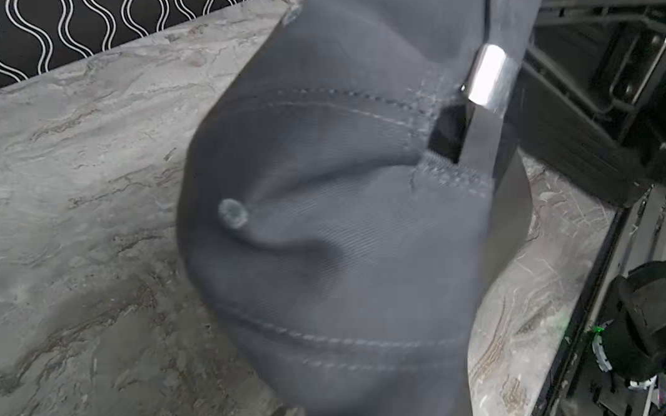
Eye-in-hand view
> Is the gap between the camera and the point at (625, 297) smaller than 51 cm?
yes
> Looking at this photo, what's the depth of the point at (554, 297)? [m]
I'd estimate 0.461 m.
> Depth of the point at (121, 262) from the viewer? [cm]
Around 47.5 cm.
